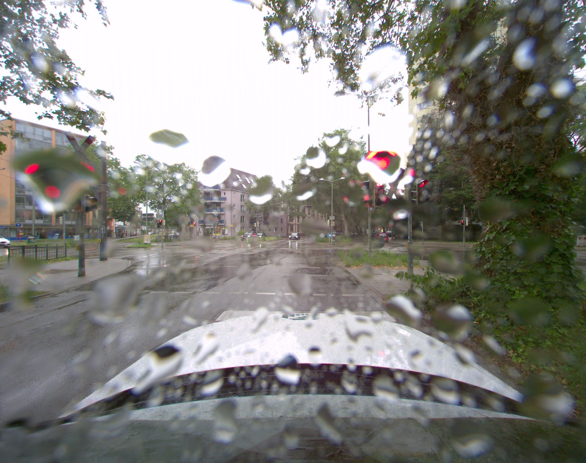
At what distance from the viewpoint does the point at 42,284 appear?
21.8 feet

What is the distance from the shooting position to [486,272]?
3.25 meters

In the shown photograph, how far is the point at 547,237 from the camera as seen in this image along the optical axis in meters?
21.9

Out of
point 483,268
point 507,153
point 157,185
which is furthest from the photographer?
point 157,185

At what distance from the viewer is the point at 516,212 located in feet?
83.0

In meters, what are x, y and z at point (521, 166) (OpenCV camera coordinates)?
(23.52, -6.55, 22.99)

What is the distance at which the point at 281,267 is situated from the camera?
900 centimetres

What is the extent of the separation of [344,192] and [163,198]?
29.5 meters

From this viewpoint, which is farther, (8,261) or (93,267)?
(8,261)

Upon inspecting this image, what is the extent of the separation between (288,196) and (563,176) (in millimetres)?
51574

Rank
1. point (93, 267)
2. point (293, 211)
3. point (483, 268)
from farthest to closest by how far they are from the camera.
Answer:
point (293, 211) → point (93, 267) → point (483, 268)

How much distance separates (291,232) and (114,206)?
220 feet

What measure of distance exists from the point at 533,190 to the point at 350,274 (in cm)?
2803

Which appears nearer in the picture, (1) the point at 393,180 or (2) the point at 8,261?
(1) the point at 393,180

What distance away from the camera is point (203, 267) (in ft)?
29.6

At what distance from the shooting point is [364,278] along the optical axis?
6.88 m

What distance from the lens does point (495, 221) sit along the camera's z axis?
36233 mm

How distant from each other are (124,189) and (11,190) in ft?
98.0

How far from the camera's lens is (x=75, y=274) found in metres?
8.20

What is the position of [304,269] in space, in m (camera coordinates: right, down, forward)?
(0.30, 1.51, 8.63)

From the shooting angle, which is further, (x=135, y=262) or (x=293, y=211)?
(x=293, y=211)

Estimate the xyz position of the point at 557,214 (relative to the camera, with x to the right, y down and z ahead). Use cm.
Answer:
(3736, -226, 3144)

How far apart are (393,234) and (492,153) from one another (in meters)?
46.3
